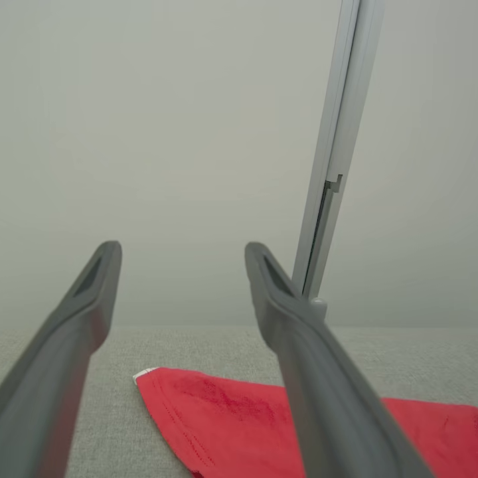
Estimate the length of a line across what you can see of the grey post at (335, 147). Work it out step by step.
Real size ≈ 7.0 cm
Edge pixels: (315, 144), (353, 150)
Apparent size = √((353 − 315)² + (150 − 144)²) = 38 px
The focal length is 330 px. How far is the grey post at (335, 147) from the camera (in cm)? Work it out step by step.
Distance = focal length × real size ÷ apparent size = 330 × 7.0 ÷ 38 = 60.8 cm
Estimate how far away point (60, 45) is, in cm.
50.8
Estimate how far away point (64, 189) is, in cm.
58.9
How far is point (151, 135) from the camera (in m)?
0.561
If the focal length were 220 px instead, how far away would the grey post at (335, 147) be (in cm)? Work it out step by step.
Distance = focal length × real size ÷ apparent size = 220 × 7.0 ÷ 38 = 40.5 cm
